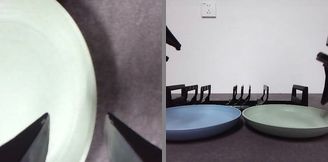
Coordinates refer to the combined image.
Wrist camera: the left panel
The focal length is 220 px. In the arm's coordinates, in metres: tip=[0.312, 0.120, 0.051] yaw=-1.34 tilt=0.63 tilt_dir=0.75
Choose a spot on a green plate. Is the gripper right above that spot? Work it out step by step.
Green plate: pixel (0, 76)
Spot straight below the gripper: (90, 117)
Offset right in the image ≈ -0.091 m
Offset up in the image ≈ 0.036 m
Image right, in the arm's axes = (cos(yaw), sin(yaw)) = (cos(-1.34), sin(-1.34)) = (0.229, -0.973)
Image up, in the arm's axes = (-sin(yaw), cos(yaw)) = (0.973, 0.229)
Move = offset right · image right + offset up · image up = -0.091 · (0.229, -0.973) + 0.036 · (0.973, 0.229) = (0.014, 0.097) m
Goal = tip + move = (0.312, 0.120) + (0.014, 0.097) = (0.326, 0.217) m
Distance to move = √(0.014² + 0.097²) = 0.098 m
Lined up (within 0.02 m)? 0.098 ≥ 0.02, so no
